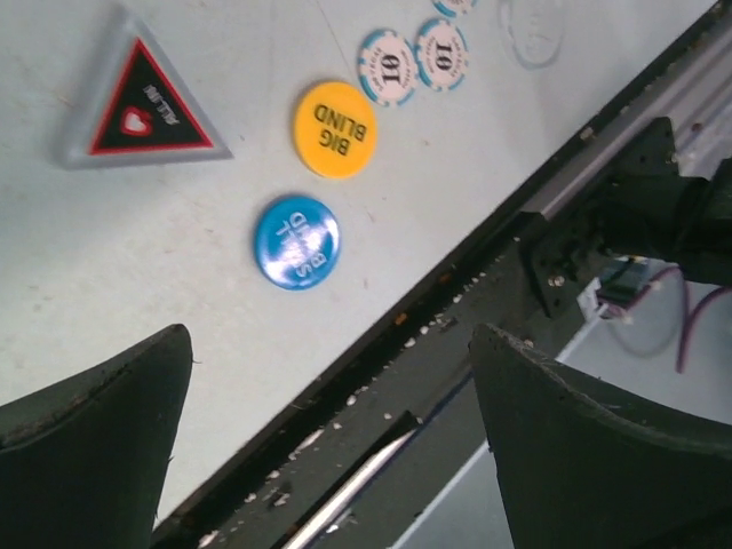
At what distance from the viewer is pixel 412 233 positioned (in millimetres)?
311

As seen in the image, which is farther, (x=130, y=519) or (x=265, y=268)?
(x=265, y=268)

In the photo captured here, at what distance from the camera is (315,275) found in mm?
270

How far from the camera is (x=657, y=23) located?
41.7cm

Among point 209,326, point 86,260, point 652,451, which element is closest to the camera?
point 652,451

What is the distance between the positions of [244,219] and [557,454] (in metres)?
0.191

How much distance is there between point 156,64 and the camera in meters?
0.202

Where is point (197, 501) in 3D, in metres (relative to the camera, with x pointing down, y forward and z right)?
(0.124, 0.262, -0.093)

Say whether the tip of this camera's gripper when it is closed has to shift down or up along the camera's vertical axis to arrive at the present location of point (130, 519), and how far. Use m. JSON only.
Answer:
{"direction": "down", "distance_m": 0.035}

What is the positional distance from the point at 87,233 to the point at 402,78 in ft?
0.612

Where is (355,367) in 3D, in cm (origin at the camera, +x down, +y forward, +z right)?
(5.8, 30.5, -0.7)

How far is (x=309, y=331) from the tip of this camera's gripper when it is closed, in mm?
134

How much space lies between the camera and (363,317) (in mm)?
301

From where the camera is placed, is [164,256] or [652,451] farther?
[164,256]

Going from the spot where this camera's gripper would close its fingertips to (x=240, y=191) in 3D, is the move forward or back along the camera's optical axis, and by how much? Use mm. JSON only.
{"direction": "forward", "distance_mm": 93}

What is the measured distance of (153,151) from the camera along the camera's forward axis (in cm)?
20.9

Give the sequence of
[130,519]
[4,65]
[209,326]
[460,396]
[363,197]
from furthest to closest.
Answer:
[460,396] > [363,197] > [209,326] > [4,65] > [130,519]

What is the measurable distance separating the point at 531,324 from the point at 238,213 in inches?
9.83

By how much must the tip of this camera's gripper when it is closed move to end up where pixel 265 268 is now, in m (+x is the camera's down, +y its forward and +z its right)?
(-0.022, 0.103, -0.041)

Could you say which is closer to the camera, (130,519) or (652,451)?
(652,451)

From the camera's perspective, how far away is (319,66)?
0.255 meters

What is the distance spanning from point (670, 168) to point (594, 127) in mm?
103

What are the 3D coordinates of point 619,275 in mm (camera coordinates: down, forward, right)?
(1, 445, 221)

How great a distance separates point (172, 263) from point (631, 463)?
20.7cm

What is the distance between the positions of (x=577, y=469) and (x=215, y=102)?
21.1 centimetres

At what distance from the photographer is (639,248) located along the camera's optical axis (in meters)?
0.377

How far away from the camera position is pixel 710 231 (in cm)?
31.8
